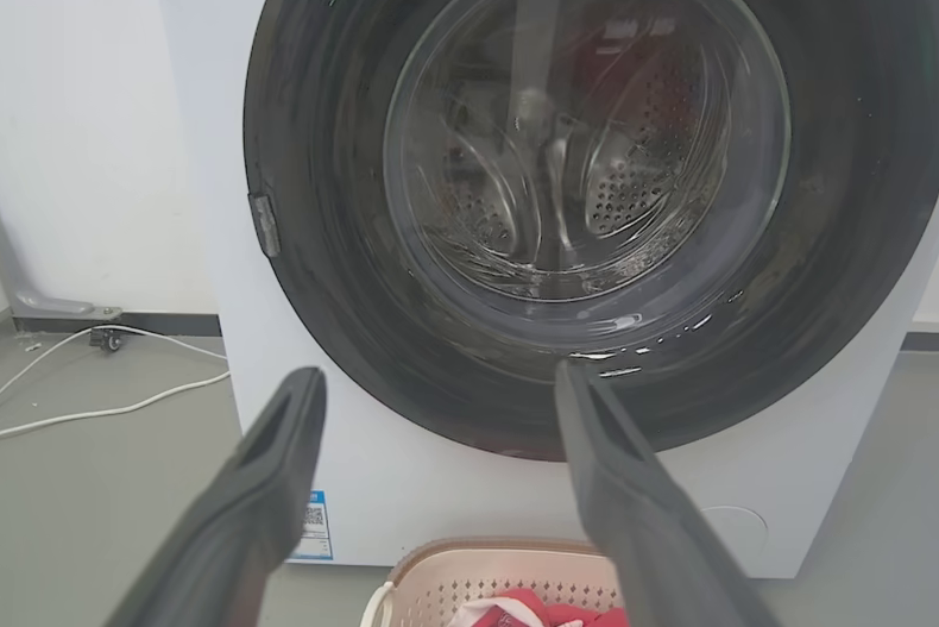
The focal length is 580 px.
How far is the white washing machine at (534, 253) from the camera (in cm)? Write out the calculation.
True size ≈ 59.4 cm
Edges: (210, 253), (936, 253)
Apparent size = 936 - 210 = 726 px
Depth = focal length * true size / apparent size = 580 * 59.4 / 726 = 47.5 cm
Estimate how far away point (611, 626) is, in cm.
51.3
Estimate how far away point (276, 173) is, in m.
0.419
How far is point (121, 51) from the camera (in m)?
0.927
